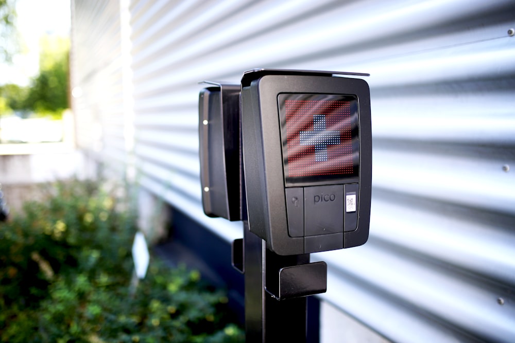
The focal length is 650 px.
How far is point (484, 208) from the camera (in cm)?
118.1
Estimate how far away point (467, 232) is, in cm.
121.8
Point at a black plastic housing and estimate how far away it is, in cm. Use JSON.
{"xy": [272, 156], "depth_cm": 98.0}
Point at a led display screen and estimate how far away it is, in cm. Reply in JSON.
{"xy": [319, 138], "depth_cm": 100.3}
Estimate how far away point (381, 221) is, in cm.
143.3
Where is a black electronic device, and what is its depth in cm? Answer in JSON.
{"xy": [307, 159], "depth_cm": 100.3}
